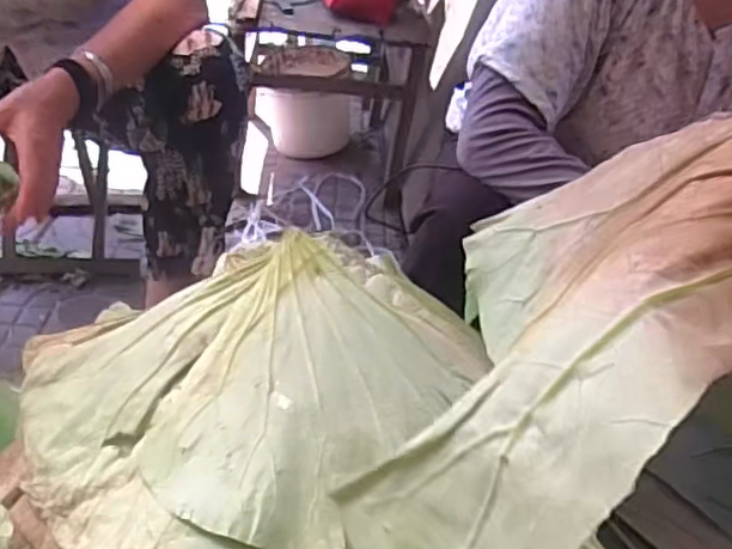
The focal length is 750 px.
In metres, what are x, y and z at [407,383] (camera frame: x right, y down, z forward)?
(0.035, 0.093, 0.648)

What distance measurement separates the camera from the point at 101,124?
107.3cm

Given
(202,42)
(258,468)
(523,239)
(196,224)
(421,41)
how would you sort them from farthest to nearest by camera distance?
(421,41) → (196,224) → (202,42) → (258,468) → (523,239)

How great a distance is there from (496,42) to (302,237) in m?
0.293

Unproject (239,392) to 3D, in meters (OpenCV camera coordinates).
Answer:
(-0.106, 0.099, 0.624)

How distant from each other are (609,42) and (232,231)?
2.883 feet

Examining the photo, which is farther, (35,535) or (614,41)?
(614,41)

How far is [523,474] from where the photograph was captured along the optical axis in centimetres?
31.3

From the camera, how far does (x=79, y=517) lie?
0.609 meters

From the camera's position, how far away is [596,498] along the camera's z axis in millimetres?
284

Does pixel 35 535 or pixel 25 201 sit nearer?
pixel 35 535

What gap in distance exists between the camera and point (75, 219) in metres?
1.481

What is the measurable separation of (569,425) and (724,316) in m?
0.075

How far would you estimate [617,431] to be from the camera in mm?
285

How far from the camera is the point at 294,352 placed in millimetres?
648

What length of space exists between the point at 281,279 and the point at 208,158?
0.333 m

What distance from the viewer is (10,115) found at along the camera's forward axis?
77.5cm

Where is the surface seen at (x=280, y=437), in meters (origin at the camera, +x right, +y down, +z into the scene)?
(-0.068, 0.130, 0.597)

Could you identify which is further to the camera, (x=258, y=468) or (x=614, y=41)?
(x=614, y=41)

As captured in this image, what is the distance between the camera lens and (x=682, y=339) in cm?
29.6

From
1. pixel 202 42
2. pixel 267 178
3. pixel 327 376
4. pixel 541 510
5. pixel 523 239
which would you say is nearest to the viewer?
pixel 541 510

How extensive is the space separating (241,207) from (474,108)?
33.83 inches

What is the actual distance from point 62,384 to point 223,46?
47.5 centimetres
